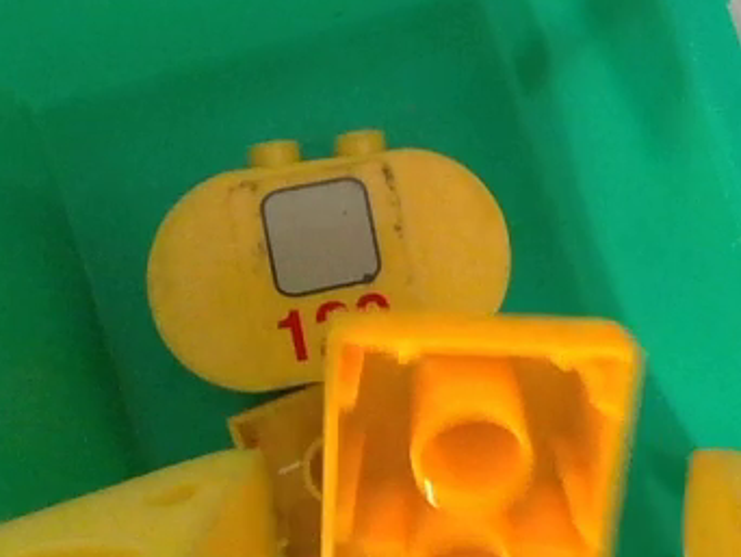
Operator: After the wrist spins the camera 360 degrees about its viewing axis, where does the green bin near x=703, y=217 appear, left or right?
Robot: right
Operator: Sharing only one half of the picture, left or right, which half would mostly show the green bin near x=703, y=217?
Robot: right
